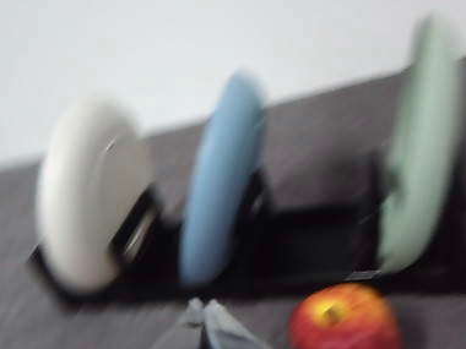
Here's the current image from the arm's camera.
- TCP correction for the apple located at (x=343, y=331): Right 88 mm, then down 124 mm
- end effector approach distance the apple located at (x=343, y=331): 183 mm
